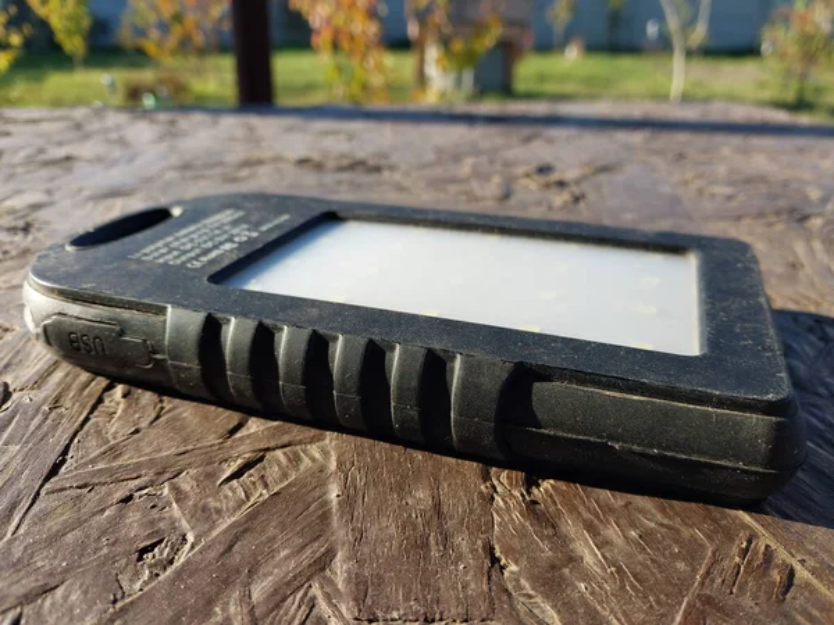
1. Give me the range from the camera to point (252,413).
20.1 centimeters from the camera.
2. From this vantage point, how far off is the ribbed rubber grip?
18.2 centimeters, roughly.
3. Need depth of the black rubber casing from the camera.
Looks like 17.8 centimeters.
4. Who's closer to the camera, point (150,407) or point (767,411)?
The closer one is point (767,411).
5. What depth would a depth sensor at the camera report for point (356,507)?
Estimated at 17.9 centimeters.
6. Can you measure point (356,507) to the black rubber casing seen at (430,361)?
I get 2.5 centimeters.
